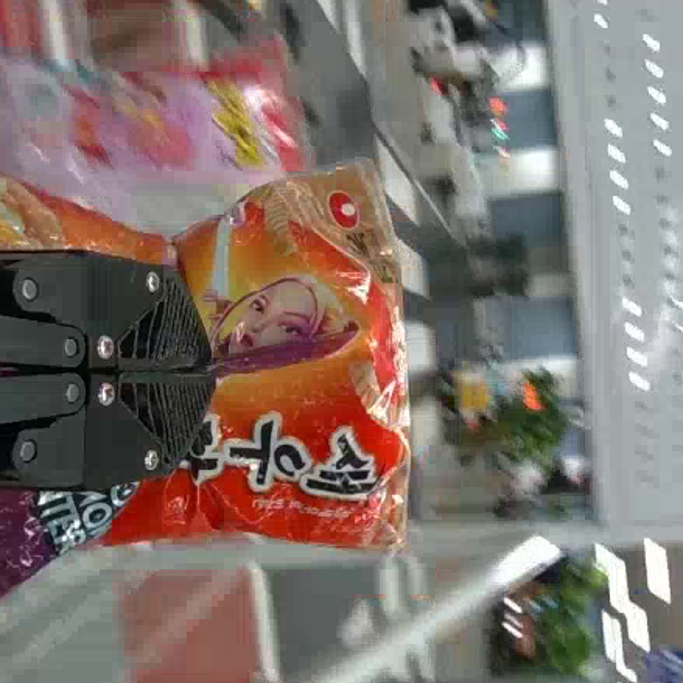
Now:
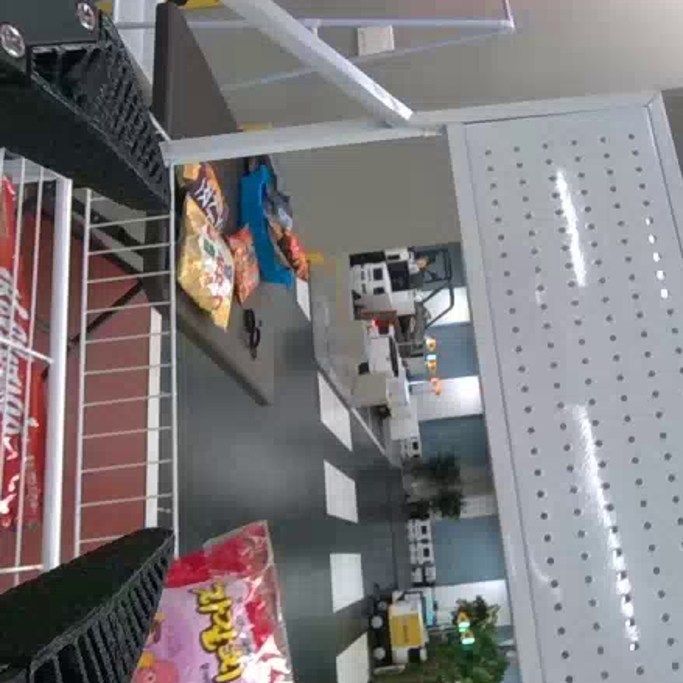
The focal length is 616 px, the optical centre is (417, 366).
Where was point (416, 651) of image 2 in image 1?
[482, 413]
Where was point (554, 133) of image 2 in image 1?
out of view
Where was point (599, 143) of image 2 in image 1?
out of view
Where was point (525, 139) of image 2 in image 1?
out of view
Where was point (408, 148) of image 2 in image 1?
out of view
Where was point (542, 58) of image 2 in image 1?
out of view
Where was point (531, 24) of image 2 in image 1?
out of view
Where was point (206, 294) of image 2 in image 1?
out of view
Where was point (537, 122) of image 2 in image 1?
out of view
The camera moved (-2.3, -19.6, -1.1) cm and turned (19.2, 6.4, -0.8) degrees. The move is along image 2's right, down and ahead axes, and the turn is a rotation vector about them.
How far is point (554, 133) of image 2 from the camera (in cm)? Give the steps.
Match in image 1: out of view, so can't triangulate
Estimated depth ≈ 52.6 cm
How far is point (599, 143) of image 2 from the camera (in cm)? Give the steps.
Match in image 1: out of view, so can't triangulate
Estimated depth ≈ 52.2 cm
